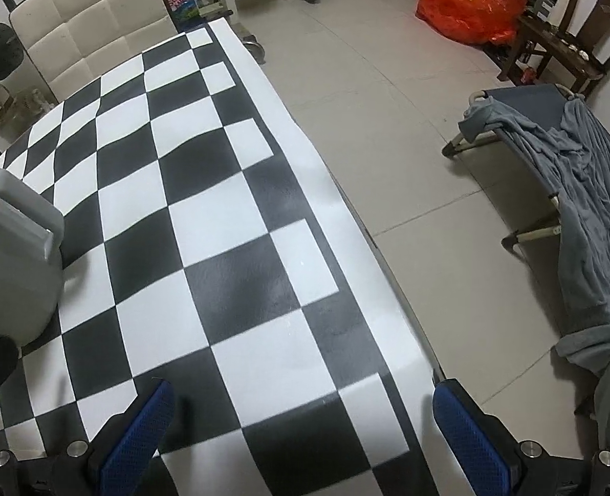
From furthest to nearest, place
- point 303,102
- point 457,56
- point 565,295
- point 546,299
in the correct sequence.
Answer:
1. point 457,56
2. point 303,102
3. point 546,299
4. point 565,295

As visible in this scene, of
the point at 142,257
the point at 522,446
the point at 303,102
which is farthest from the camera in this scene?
the point at 303,102

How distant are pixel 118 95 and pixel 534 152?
959mm

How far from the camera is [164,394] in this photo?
0.314 ft

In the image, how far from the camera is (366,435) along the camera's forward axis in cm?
11.3

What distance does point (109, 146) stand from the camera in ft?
0.600

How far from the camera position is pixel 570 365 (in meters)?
0.744

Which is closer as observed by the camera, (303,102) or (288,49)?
(303,102)

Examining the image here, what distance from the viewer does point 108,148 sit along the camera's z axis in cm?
18.2

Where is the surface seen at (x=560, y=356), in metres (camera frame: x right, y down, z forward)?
(0.804, 0.301, 0.705)

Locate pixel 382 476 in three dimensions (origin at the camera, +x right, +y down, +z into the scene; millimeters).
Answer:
(34, 95, 106)

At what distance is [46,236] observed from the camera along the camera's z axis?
0.427 feet

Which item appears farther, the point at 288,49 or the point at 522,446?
the point at 288,49

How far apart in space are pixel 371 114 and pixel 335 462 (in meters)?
1.223

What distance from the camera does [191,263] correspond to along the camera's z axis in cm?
14.6

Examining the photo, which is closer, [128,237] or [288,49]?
[128,237]

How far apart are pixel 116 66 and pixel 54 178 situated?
5.18 inches

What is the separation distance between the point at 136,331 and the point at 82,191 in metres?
0.109

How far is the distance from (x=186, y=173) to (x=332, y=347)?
0.399ft

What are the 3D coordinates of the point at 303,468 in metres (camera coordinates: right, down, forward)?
(-0.001, 0.091, 0.109)

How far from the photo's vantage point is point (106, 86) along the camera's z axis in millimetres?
216

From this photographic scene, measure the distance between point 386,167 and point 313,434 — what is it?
3.378 feet

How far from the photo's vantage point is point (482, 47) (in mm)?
1349
